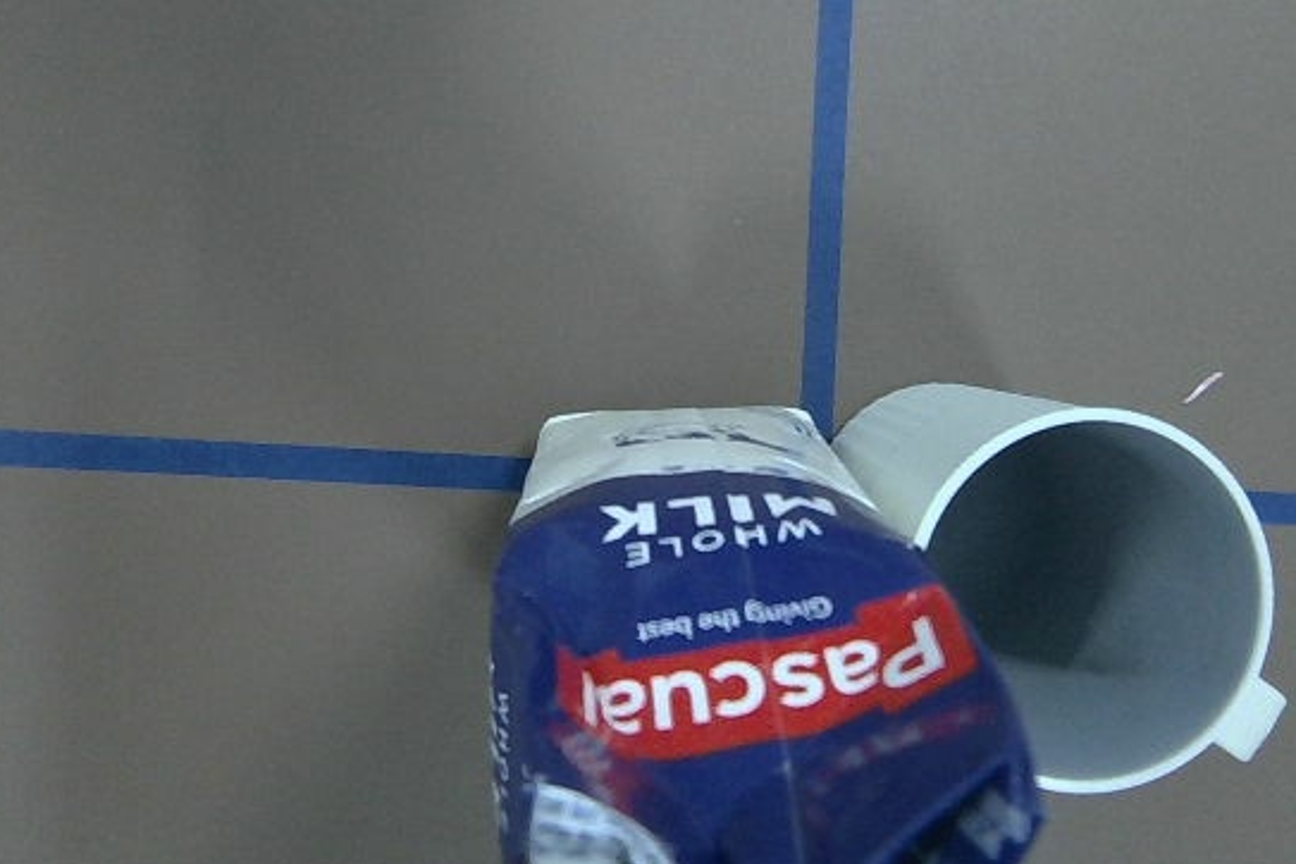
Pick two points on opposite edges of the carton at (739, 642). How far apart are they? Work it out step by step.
Physical size ≈ 7.6 cm
Edges: (492, 642), (977, 642)
Size in the image = 977 − 492 = 485 px
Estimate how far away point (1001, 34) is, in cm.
33.3
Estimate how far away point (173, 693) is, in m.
0.32
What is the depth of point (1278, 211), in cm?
34.4
